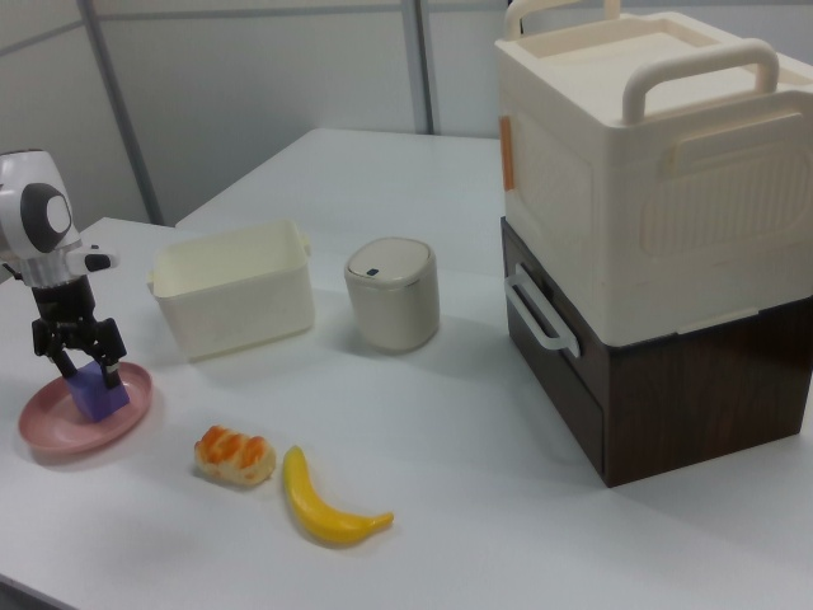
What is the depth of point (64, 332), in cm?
111.8
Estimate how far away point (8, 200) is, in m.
0.937
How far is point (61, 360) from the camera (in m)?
1.159
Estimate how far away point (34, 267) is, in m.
1.045
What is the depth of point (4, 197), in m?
0.939
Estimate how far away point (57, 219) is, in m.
0.985
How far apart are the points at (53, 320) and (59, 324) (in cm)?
3.9
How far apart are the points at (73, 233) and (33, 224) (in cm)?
12.7
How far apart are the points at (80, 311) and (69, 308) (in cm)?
1.7
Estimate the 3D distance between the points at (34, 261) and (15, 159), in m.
0.136
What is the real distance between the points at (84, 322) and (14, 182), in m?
0.224
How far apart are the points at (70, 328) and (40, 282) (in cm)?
8.7
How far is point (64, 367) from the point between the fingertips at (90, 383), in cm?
4.9
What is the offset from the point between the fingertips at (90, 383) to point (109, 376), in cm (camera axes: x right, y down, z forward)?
4.2, -1.3, -3.4
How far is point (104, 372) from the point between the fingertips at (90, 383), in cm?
5.6
